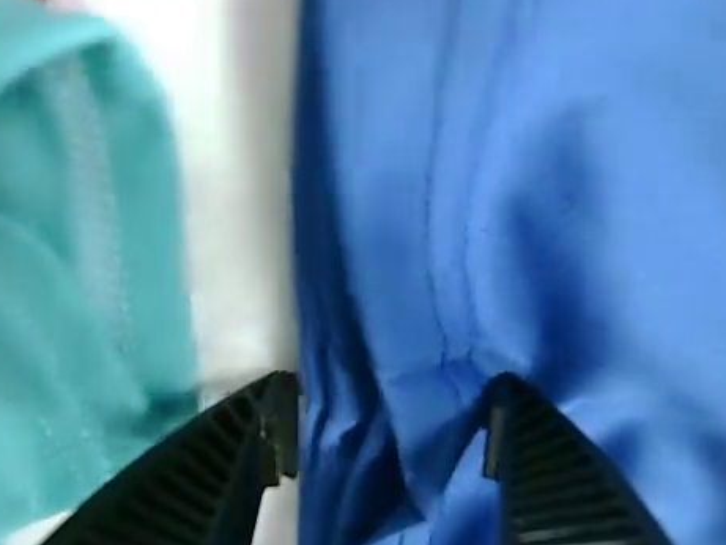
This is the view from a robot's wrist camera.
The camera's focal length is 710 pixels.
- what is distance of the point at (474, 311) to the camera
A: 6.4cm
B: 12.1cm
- B: 12.1cm
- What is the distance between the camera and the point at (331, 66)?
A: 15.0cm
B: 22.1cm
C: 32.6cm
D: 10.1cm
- D: 10.1cm
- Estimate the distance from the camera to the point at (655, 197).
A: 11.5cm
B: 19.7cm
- A: 11.5cm
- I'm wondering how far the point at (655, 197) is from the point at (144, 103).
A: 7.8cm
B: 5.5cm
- A: 7.8cm
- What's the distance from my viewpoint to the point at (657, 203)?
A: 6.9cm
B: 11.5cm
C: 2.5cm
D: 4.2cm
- B: 11.5cm
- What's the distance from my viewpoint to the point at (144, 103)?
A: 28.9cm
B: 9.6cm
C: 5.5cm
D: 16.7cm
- B: 9.6cm
